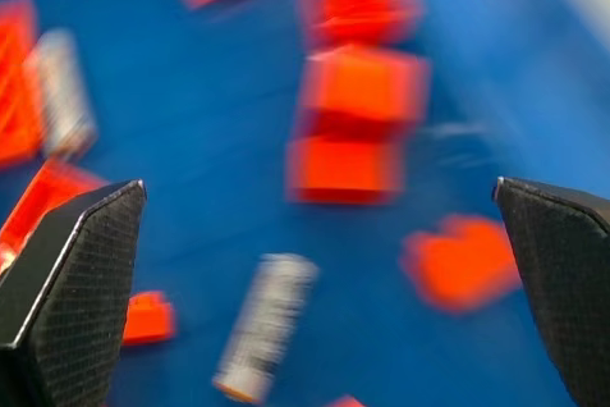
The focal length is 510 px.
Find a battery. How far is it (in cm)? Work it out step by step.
Position in the image: (275, 300)
Edges: (235, 398), (294, 254)
Apparent size = √((294 − 235)² + (398 − 254)²) = 156 px
Real size ≈ 4.8 cm
Distance from the camera = focal length × real size / apparent size = 510 × 4.8 / 156 = 15.7 cm
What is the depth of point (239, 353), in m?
0.15
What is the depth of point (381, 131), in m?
0.17
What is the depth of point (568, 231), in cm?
7.8
